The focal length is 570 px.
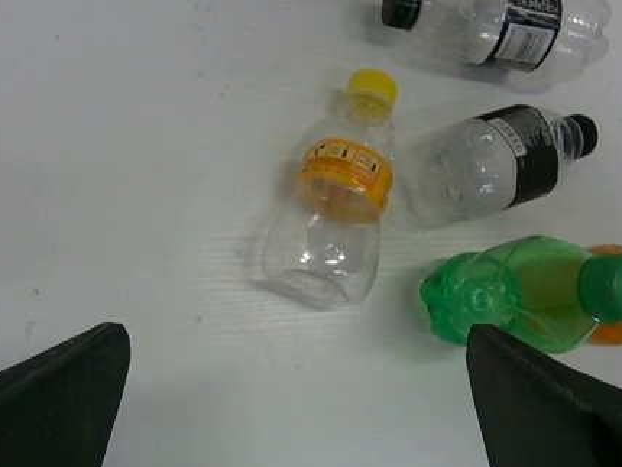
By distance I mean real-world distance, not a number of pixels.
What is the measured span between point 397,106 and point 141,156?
17.4 cm

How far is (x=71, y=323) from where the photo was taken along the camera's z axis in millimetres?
316

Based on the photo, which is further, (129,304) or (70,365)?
(129,304)

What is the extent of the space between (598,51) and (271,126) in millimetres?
232

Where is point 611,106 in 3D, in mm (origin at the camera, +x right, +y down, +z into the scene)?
(235, -100, 445)

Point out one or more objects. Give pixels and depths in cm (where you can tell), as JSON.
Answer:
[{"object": "green bottle", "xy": [531, 292], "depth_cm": 27.6}, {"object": "yellow-capped clear bottle", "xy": [336, 194]}]

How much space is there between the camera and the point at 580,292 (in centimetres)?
24.6

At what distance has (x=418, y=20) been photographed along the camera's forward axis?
0.379 meters

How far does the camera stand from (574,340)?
0.885ft

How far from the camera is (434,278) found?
1.184ft

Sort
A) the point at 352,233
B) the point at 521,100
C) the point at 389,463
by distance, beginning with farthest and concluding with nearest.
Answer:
the point at 521,100, the point at 389,463, the point at 352,233

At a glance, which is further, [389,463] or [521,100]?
[521,100]

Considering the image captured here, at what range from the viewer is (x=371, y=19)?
1.315 ft

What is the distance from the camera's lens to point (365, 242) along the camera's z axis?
0.327 meters

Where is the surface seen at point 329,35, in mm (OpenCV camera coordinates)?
(12, -133, 390)

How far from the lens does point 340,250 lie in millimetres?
326

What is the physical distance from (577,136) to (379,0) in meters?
0.166

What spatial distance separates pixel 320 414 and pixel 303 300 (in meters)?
0.071
